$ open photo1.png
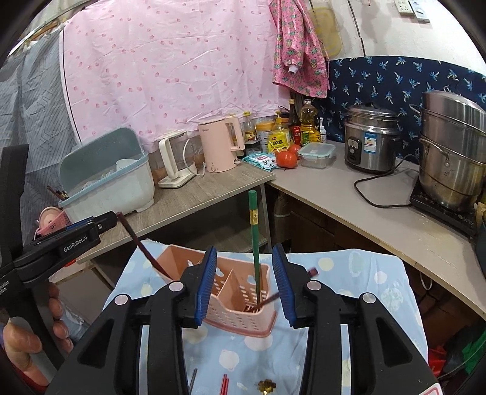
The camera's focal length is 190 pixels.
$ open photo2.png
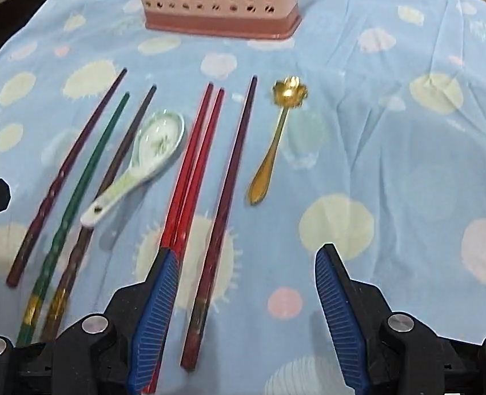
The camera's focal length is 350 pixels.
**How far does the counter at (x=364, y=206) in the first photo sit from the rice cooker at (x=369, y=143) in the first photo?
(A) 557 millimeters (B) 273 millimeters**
B

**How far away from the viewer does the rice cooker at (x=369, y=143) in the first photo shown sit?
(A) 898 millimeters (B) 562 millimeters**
B

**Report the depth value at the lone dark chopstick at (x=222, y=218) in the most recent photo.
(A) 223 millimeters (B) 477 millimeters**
A

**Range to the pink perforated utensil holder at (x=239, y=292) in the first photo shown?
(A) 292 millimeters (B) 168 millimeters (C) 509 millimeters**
A

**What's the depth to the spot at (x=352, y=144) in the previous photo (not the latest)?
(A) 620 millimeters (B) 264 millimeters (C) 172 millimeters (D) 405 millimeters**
A

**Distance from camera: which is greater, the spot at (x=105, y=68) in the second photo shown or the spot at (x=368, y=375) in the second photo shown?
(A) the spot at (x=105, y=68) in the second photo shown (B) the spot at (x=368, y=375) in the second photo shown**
A

